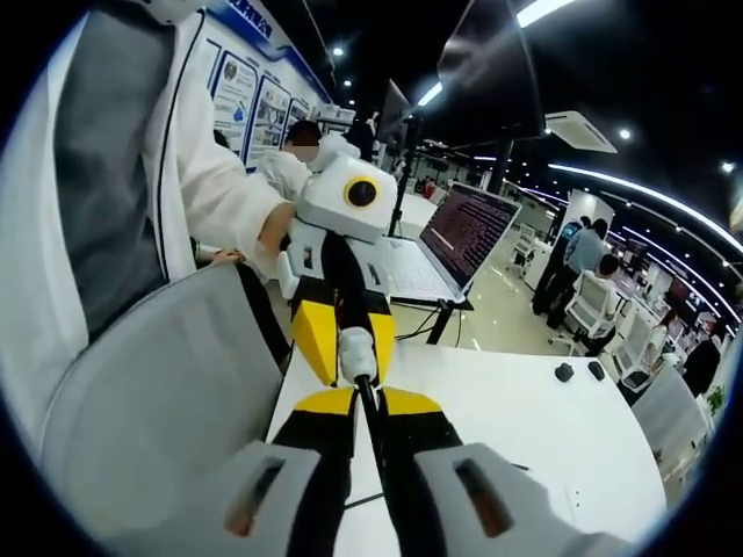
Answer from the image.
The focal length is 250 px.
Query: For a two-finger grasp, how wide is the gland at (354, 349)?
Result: 0.020 m.
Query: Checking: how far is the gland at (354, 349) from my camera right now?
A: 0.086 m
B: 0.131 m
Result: B
